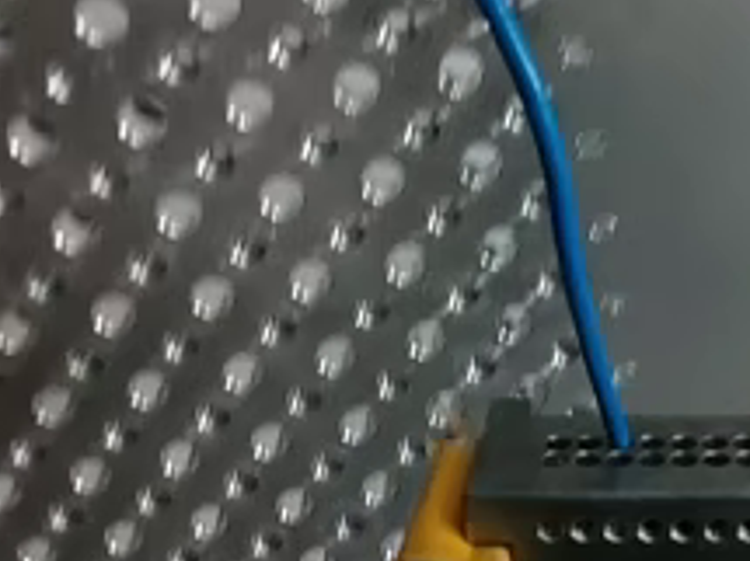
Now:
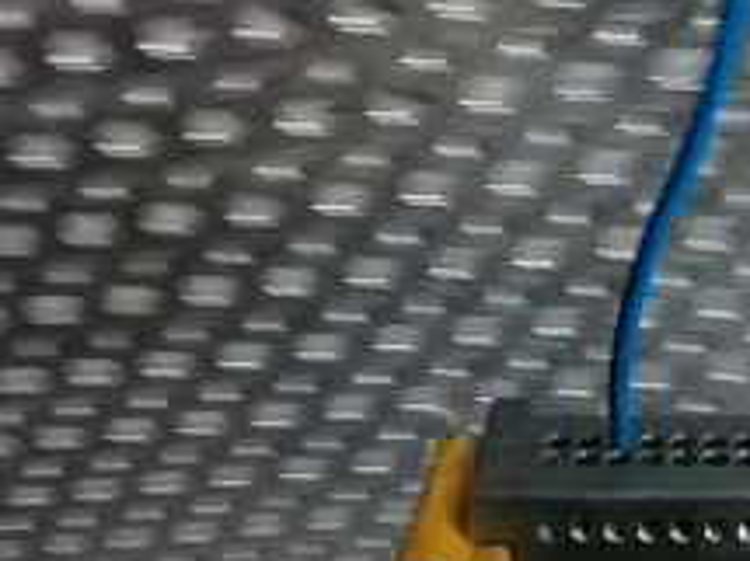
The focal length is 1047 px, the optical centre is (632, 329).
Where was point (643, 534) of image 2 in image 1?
moved
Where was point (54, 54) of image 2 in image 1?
out of view
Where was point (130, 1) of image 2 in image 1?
out of view
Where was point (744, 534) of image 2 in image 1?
moved
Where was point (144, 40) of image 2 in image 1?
out of view
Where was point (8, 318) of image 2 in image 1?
out of view
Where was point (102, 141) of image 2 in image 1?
out of view
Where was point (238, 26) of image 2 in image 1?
out of view
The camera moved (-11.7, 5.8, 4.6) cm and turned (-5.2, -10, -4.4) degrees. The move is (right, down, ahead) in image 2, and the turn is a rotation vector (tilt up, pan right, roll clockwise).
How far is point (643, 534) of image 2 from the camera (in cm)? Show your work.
In image 1: it moved, so can't triangulate
Depth by eye ≈ 11.5 cm
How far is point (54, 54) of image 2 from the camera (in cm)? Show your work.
In image 1: out of view, so can't triangulate
Depth by eye ≈ 21.4 cm
